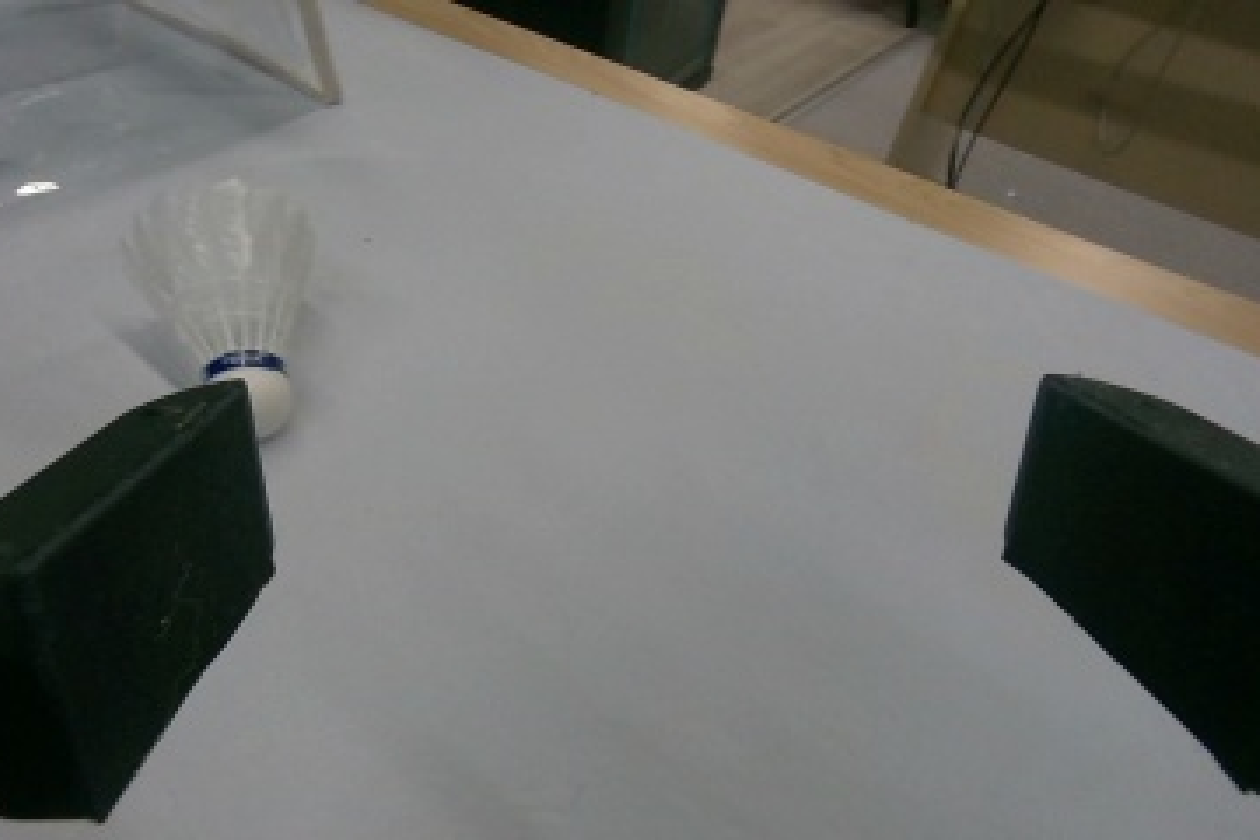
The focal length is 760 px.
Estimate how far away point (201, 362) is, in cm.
24.2
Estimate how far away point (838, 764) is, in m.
0.19
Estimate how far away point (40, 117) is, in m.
0.38
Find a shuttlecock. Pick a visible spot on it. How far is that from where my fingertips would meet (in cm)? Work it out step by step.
Where the fingertips would meet: at (642, 478), depth ≈ 11.2 cm
Shuttlecock: at (232, 281), depth ≈ 24.4 cm
Forward = object depth − fingertip depth = 24.4 − 11.2 = 13.2 cm
Right of the fingertips ≈ -12.2 cm
Down from the fingertips ≈ -5.4 cm
Total distance = √(forward² + right² + down²) = √(13.2² + (-12.2)² + (-5.4)²) = 18.8 cm
